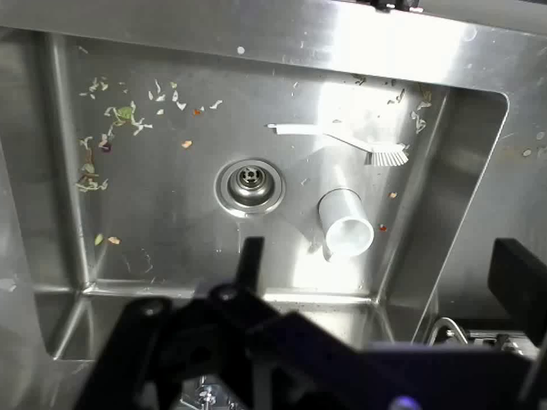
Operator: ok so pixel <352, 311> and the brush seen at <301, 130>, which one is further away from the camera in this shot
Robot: pixel <352, 311>
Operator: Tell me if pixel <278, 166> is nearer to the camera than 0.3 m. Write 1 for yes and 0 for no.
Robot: 0
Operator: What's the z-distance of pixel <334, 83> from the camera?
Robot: ~67.6 cm
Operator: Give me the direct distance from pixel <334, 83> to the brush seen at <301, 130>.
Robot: ~9.4 cm
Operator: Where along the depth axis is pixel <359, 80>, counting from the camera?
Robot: ~67.6 cm
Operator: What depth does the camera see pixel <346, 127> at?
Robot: ~71.6 cm
